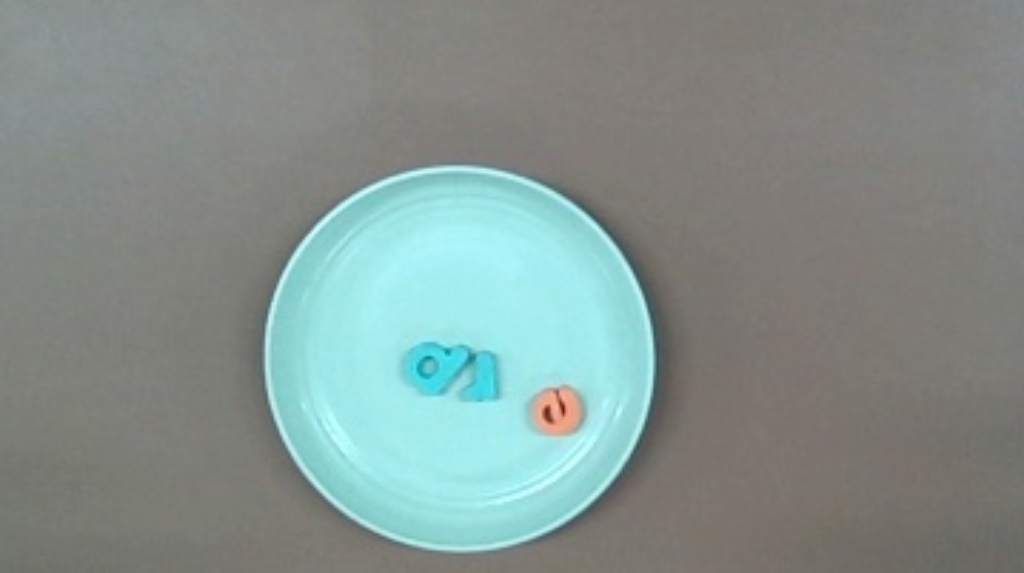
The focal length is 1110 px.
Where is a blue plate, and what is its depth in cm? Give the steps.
Location: (457, 257)
Edge pixels: (266, 357), (654, 357)
Size in pixels = 654 - 266 = 388 px
Physical size ≈ 19.9 cm
Depth = focal length · physical size / size in pixels = 1110 · 19.9 / 388 = 56.9 cm
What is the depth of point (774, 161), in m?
0.57
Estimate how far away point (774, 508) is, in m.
0.59
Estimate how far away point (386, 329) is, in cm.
57.9
